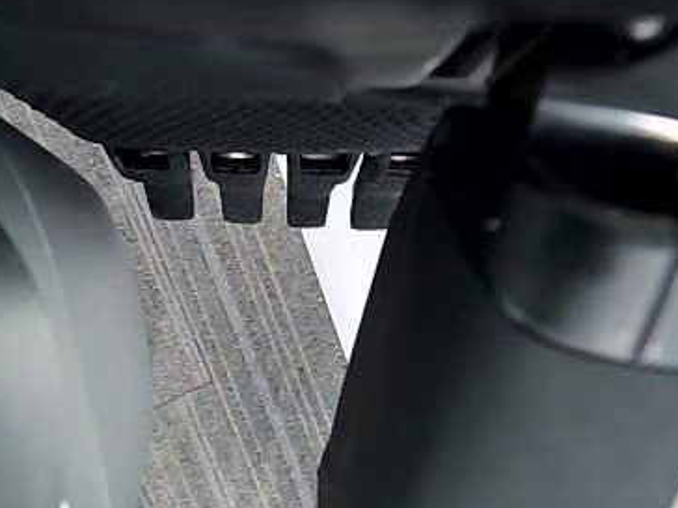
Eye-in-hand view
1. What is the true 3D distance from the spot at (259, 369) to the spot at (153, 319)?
12.2 centimetres
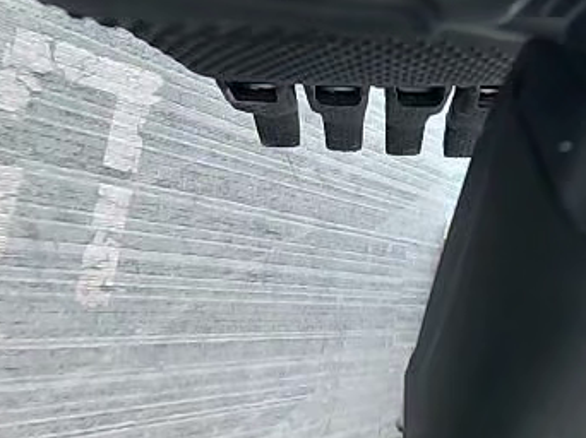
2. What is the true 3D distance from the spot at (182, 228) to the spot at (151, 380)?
20.6 centimetres
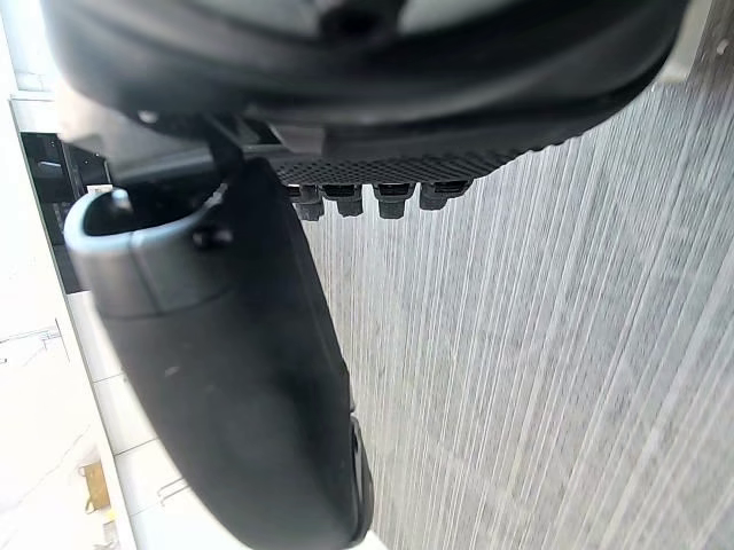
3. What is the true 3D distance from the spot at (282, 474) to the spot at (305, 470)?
0.4 centimetres
